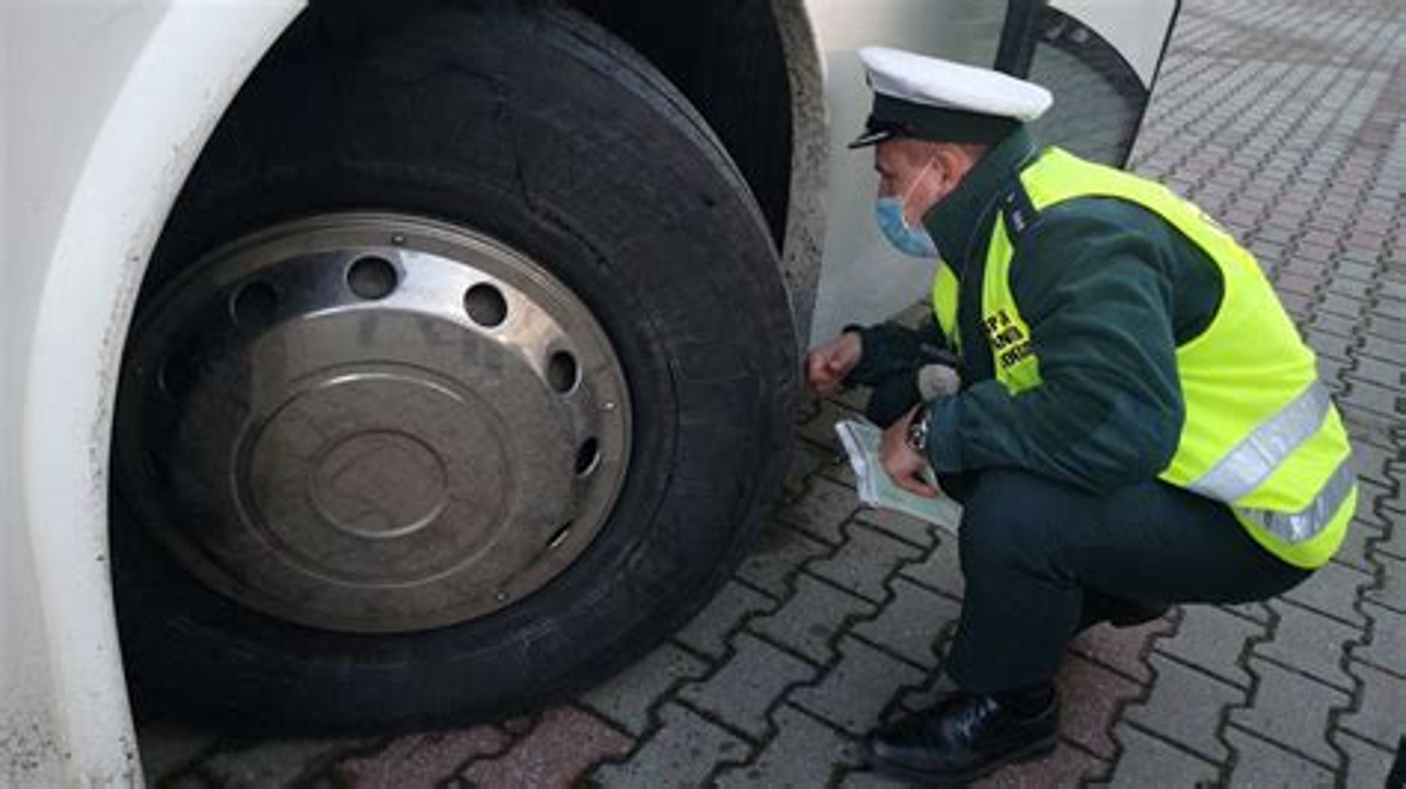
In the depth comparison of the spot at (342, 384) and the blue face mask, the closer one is the spot at (342, 384).
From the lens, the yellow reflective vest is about 8.6 feet away.
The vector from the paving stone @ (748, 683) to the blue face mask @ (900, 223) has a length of 2.6 feet.
